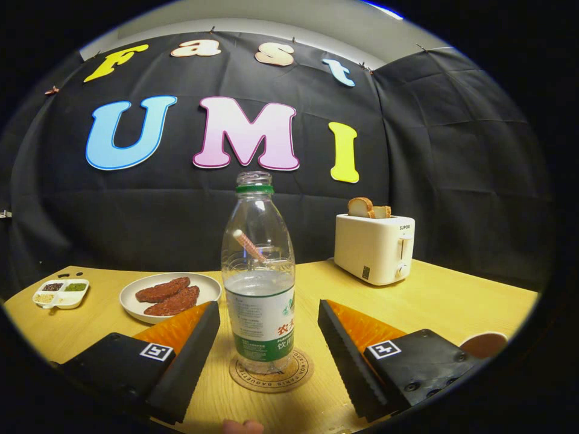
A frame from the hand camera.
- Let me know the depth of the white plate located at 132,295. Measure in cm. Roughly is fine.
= 26
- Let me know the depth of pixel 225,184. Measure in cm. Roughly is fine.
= 53
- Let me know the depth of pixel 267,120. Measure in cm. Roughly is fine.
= 58
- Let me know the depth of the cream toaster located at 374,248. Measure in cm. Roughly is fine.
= 39
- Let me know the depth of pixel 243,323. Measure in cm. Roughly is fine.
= 13
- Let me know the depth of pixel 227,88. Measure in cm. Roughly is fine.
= 52
